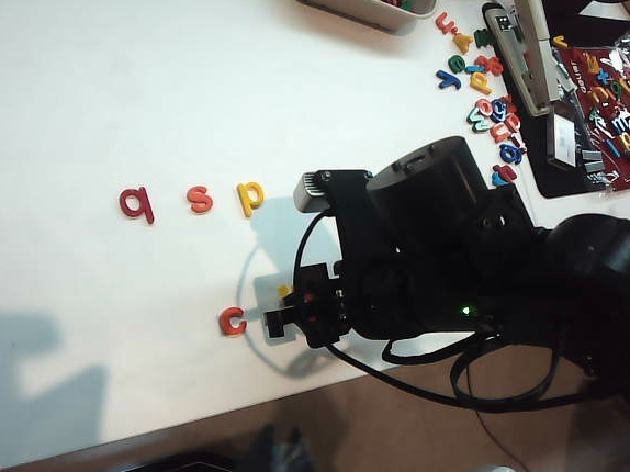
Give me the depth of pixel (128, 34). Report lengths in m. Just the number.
0.467
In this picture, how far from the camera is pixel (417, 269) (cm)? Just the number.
28.3
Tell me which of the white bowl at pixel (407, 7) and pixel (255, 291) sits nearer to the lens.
pixel (255, 291)
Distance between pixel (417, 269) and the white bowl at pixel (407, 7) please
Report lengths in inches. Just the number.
17.5
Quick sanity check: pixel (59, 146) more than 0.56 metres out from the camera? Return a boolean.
false
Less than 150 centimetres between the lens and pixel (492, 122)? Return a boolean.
true
